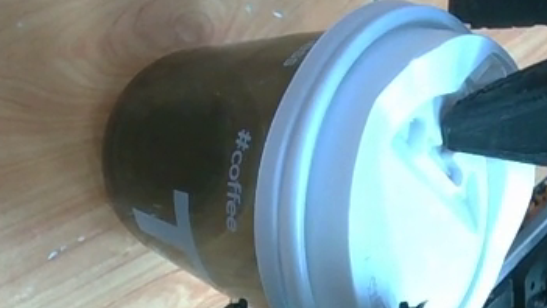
[request] What depth would a depth sensor at the camera report for the spot at (546, 10)? Report lengths in centimetres. Roughly is fine.
[reply] 17 cm
[request] Distance from camera to the spot at (356, 182): does it exceed 10 cm?
[reply] yes
[request] Compare the depth of the spot at (137, 25) and the spot at (261, 92). Which is farther?
[reply] the spot at (137, 25)
[request] depth from camera for the spot at (105, 238)
Report lengths in centimetres. Roughly is fine.
[reply] 21 cm
[request] Which one is farther, camera-wise: the spot at (444, 31) or the spot at (458, 10)?
[reply] the spot at (458, 10)
[request] Distance between the spot at (458, 10) and the spot at (105, 238) please
Report lengths in centimetres. Roughly is fine.
[reply] 12 cm
[request] What's the as-the-crow-flies distance from the spot at (261, 92) to the spot at (546, 10)? Report lengths in centimetres. Roughly is fine.
[reply] 8 cm
